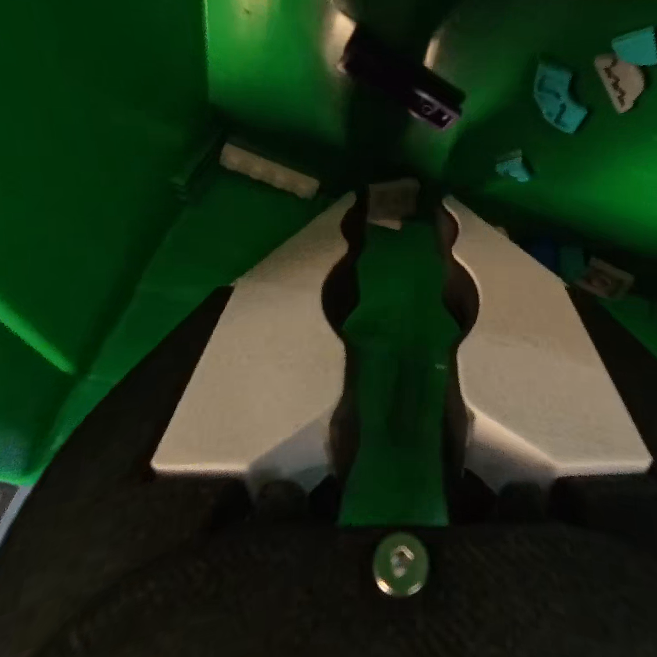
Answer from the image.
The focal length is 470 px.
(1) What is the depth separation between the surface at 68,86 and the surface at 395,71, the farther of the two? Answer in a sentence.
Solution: Relative to the camera, the surface at 395,71 is deeper than the surface at 68,86 by 0.021 m.
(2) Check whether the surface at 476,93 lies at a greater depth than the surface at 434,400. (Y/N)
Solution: N
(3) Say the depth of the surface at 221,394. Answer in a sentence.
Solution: Seen from the camera, the surface at 221,394 lies at a depth of 0.080 m.
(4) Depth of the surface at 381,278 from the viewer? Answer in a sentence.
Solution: Along the camera's viewing axis, the surface at 381,278 is 0.150 m out.
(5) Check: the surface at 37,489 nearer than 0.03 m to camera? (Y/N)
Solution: N
